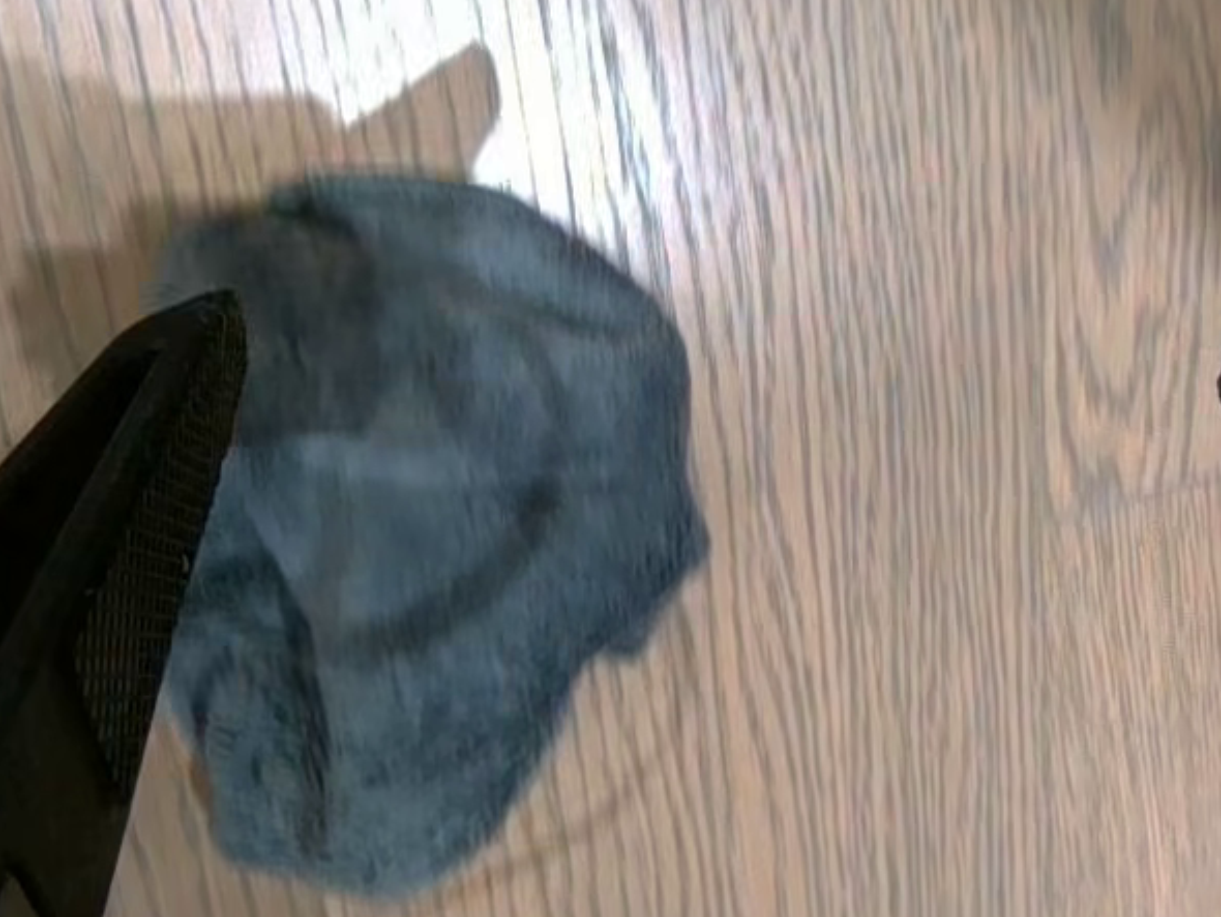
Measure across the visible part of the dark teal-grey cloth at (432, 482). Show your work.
True size ≈ 14.7 cm
Endpoints: (423, 180), (444, 875)
Apparent size = √((444 - 423)² + (875 - 180)²) = 695 px
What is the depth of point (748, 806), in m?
0.363
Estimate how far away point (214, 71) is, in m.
0.280
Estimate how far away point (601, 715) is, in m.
0.341
